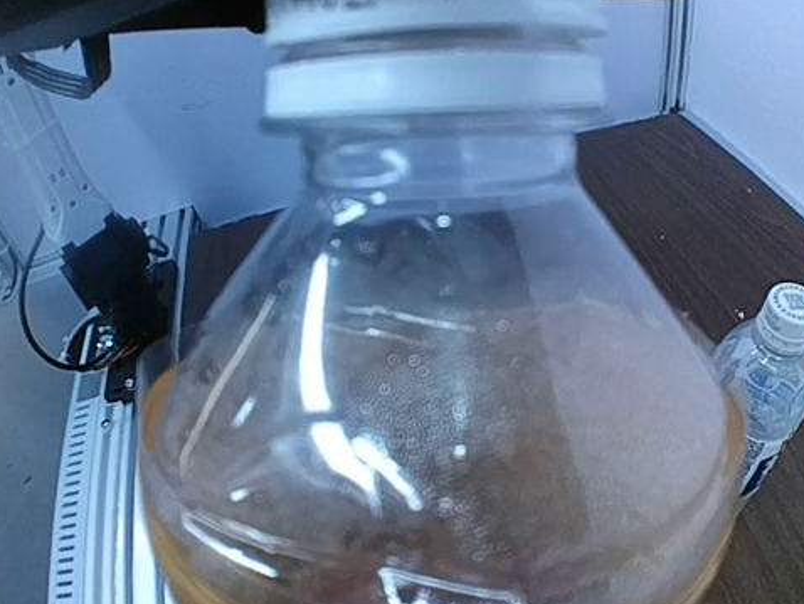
> To push the white cap at (788, 320) aside, should the gripper travel along the left or right part of the frame?
right
> Nudging the white cap at (788, 320) sideways with fingers on its right side in the camera's view: toward the gripper or away from the gripper?
toward the gripper
> Drag the bottle at (769, 367) horizontally toward the nearest side edge of the frame. Which of its sides is at the front, left or right?
right
